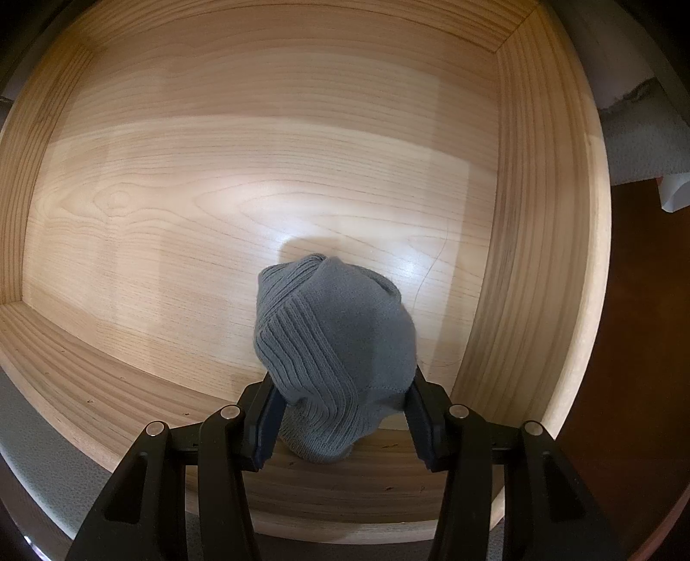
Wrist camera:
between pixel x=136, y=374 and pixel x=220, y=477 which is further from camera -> Pixel x=136, y=374 is deeper.
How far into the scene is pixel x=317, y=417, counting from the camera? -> Somewhere near 9 cm.
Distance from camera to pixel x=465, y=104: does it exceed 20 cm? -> no
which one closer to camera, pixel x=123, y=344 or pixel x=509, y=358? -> The closer one is pixel x=509, y=358.
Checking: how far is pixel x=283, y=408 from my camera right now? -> Close to 9 cm.
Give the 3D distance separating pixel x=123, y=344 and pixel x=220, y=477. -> They're about 14 cm apart.
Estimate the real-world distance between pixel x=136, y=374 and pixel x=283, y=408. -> roughly 11 cm
